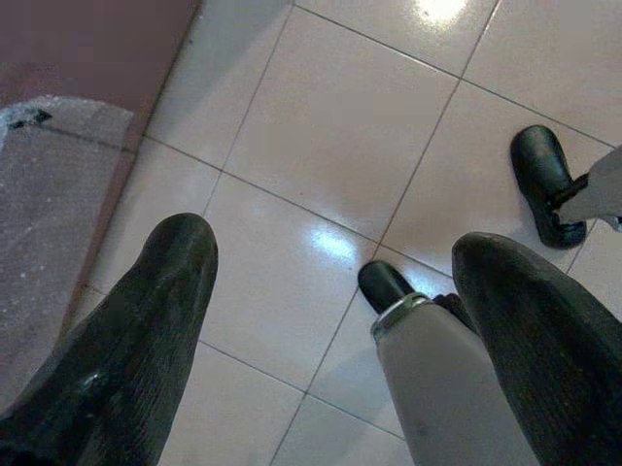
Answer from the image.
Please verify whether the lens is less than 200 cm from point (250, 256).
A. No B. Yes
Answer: B. Yes
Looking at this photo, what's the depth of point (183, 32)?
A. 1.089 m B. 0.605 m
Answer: B. 0.605 m
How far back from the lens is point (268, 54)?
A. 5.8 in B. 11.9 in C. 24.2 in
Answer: C. 24.2 in
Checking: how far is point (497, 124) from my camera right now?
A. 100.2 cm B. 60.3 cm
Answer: B. 60.3 cm
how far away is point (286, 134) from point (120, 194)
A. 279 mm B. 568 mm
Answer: A. 279 mm
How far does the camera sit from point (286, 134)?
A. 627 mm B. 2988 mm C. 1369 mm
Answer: A. 627 mm
